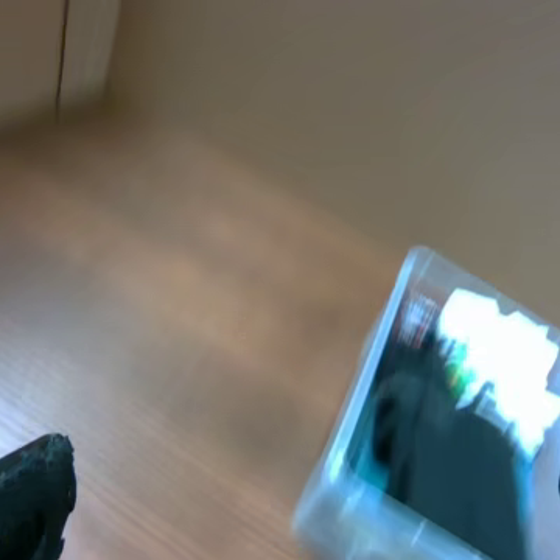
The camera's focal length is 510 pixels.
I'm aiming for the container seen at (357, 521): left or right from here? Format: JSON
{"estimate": "right"}

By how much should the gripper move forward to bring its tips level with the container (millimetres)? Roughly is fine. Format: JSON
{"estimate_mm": 225}

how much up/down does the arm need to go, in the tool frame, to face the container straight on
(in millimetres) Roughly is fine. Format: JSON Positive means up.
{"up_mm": -301}

